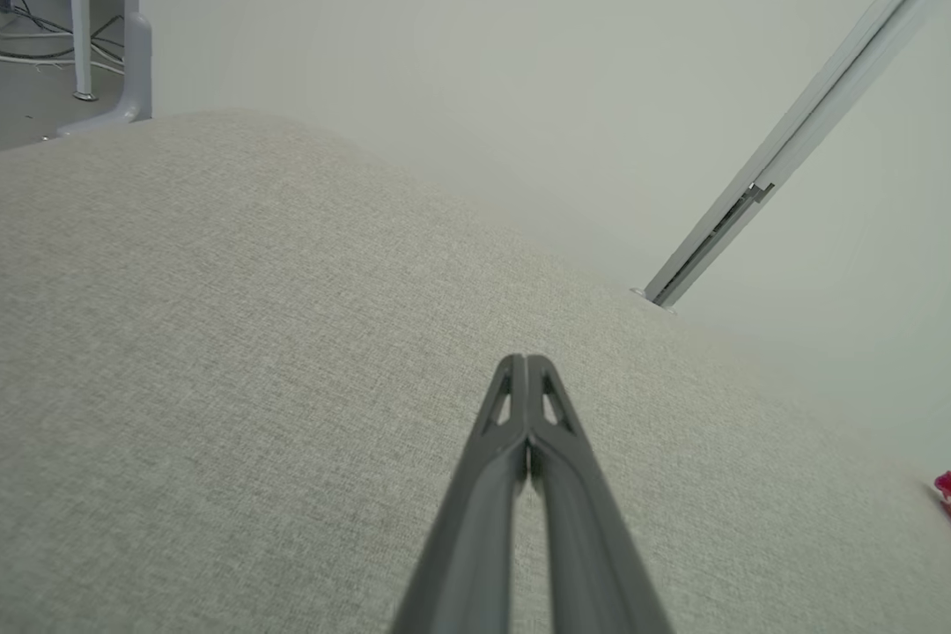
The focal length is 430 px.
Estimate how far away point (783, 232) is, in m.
0.727
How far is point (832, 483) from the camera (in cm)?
34.2
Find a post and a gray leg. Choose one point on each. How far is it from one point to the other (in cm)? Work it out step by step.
Post: at (765, 166), depth ≈ 68.1 cm
Gray leg: at (136, 61), depth ≈ 69.1 cm
Gap across the image ≈ 107.2 cm
Depth gap = 69.1 − 68.1 = 1.0 cm
Total distance = √(gap across the image² + depth gap²) = √(107.2² + 1.0²) = 107.2 cm
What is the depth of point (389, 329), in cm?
23.4
